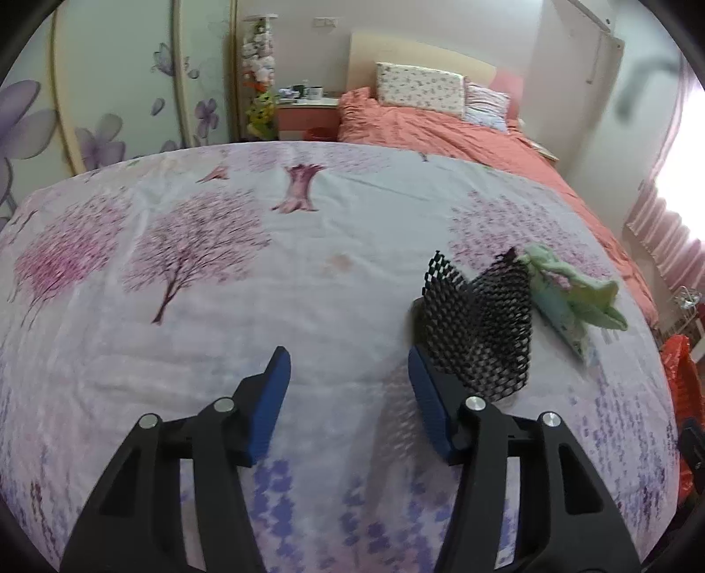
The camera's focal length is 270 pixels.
From the lens, point [560, 241] is about 9.9 inches away.
As for point [257, 169] and point [380, 473], the farther away is point [257, 169].
Point [472, 185] lies at roughly 11.7 inches from the camera.
The distance between the lens and point [544, 389] is 5.4 inches.
The camera is separated from point [347, 156] by 12.1 inches.
